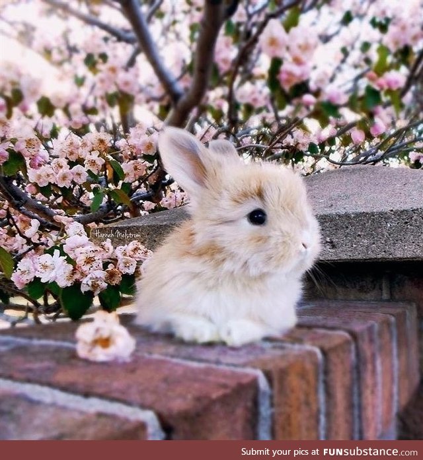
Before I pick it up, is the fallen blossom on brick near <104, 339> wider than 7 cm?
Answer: No
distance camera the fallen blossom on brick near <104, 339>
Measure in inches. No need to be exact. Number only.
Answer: 15
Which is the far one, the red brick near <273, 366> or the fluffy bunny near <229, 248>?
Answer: fluffy bunny
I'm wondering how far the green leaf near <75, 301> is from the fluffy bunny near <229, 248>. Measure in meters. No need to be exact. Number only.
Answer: 0.20
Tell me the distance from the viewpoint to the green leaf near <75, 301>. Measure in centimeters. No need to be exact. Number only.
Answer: 61
